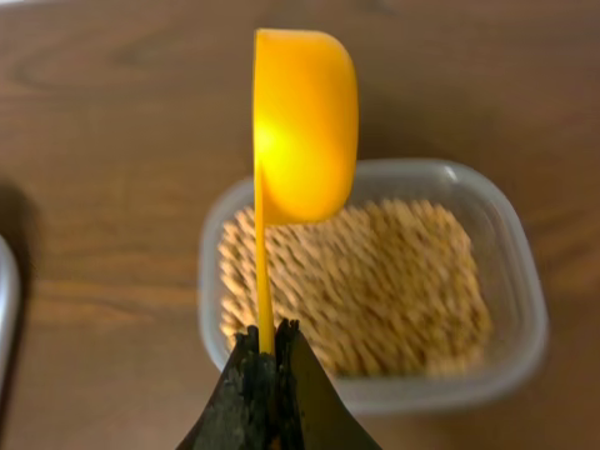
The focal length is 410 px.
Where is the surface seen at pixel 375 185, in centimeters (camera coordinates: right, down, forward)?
(4.0, -2.1, 22.6)

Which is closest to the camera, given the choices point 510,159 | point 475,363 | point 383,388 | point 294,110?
point 294,110

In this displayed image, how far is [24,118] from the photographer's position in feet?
1.12

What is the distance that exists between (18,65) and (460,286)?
43.2cm

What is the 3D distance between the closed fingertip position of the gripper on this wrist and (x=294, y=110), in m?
0.07

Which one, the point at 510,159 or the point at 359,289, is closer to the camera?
the point at 359,289

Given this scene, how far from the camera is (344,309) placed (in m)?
0.22

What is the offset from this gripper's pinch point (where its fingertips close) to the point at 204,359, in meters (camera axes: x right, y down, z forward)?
(-0.053, 0.053, 0.164)

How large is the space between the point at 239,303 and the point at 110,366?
0.393ft

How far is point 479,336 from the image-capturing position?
216 mm

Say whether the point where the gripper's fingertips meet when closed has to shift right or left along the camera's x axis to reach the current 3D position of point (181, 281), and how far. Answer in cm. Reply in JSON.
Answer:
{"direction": "left", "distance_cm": 7.3}

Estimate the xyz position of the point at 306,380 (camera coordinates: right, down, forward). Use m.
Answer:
(0.001, 0.027, 0.071)

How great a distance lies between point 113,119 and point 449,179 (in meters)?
0.28

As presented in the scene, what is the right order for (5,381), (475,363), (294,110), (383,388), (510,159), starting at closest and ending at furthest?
(294,110), (383,388), (475,363), (5,381), (510,159)

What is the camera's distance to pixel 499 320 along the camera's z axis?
0.690ft

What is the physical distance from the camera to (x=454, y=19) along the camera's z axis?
14.13 inches

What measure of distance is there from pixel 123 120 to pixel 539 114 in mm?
330

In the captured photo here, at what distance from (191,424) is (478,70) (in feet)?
1.10

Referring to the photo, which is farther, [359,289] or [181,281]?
[181,281]

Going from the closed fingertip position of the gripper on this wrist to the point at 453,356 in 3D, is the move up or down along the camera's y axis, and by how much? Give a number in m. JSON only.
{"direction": "down", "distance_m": 0.032}

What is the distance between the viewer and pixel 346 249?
229 mm

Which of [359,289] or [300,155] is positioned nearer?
[300,155]

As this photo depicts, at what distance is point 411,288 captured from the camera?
22.8 centimetres

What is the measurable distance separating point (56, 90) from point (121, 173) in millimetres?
121

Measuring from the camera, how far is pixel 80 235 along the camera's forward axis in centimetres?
29.5

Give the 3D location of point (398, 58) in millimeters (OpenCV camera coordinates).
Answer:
(81, -139, 346)

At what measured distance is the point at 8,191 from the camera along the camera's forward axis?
1.027ft
